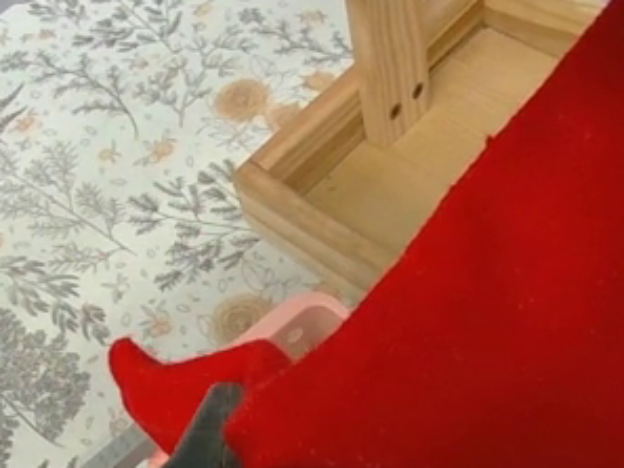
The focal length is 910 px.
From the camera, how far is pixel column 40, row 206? 61.8 centimetres
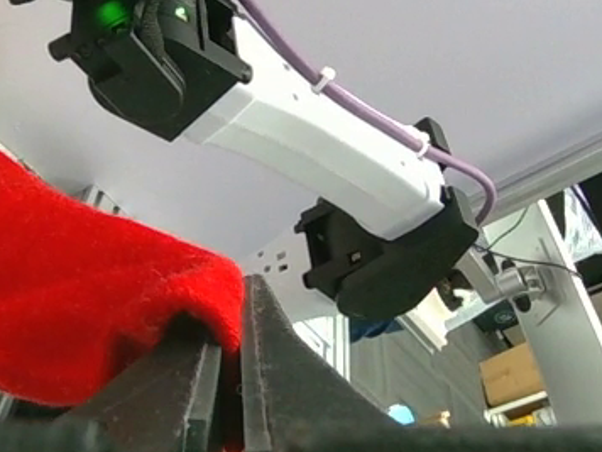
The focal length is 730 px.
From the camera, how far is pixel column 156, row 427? 7.0 centimetres
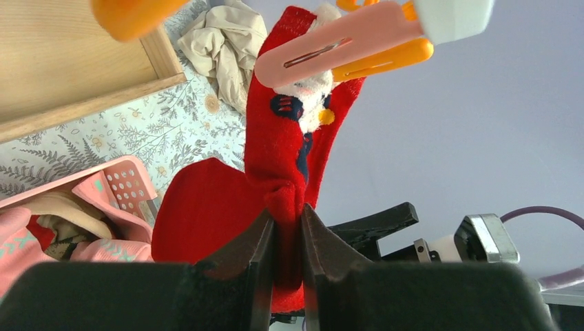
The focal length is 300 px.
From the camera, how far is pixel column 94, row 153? 40.9 centimetres
